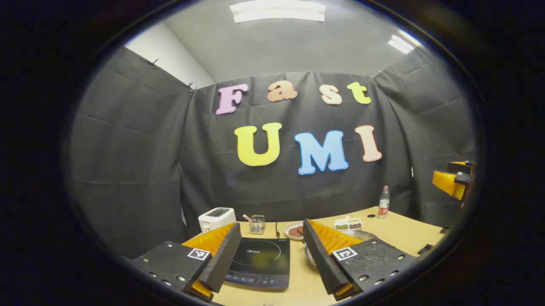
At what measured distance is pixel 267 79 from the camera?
106.7cm

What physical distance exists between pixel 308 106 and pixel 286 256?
108.4 cm

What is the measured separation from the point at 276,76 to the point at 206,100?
703mm

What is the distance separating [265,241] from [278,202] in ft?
1.321

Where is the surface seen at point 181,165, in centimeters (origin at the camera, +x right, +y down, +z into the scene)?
(-76.5, 9.1, 95.3)

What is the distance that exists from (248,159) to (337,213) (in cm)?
78.9

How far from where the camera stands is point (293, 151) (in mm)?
935

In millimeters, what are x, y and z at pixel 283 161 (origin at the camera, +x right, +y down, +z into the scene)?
(74, 41, 928)

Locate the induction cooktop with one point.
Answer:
(260,261)

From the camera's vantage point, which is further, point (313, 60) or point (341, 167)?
point (313, 60)

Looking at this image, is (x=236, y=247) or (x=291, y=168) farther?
(x=291, y=168)

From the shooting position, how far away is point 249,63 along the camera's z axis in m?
1.755

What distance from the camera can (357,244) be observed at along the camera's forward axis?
0.224ft

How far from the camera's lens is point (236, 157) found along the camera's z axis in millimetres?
952

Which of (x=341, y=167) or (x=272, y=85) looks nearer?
(x=341, y=167)

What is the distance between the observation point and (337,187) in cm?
85.5

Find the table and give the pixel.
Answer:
(404,236)

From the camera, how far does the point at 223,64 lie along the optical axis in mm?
1727

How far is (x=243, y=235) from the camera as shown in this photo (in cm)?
65.6
